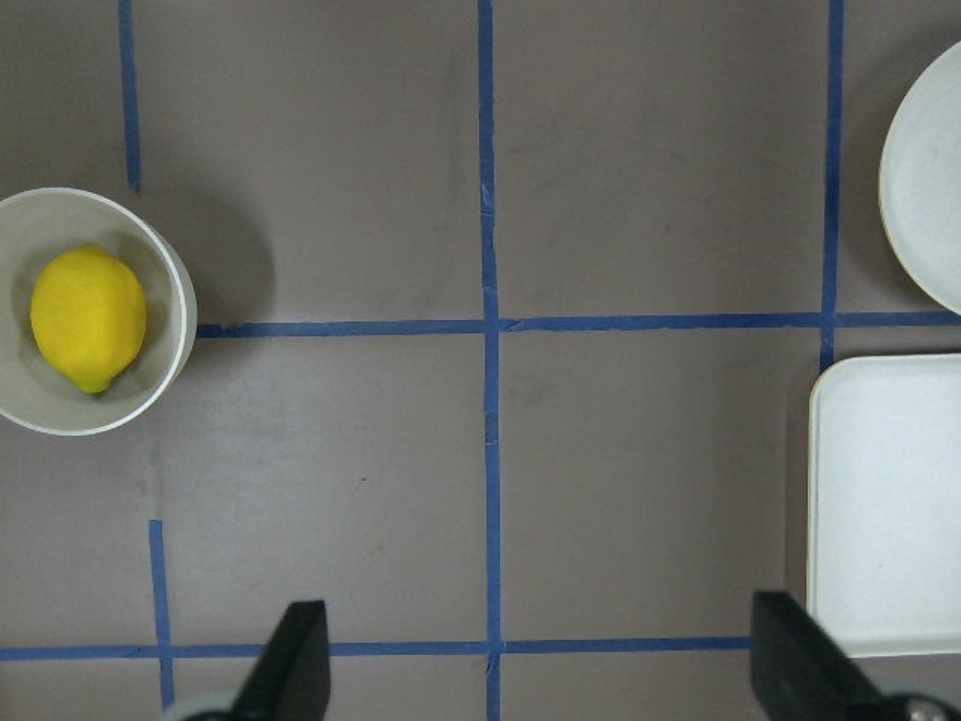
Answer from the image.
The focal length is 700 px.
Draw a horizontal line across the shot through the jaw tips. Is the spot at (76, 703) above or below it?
below
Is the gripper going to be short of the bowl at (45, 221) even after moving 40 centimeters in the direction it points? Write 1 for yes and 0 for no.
0
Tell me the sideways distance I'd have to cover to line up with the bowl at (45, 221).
0.293 meters to the left
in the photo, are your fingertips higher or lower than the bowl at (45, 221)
lower
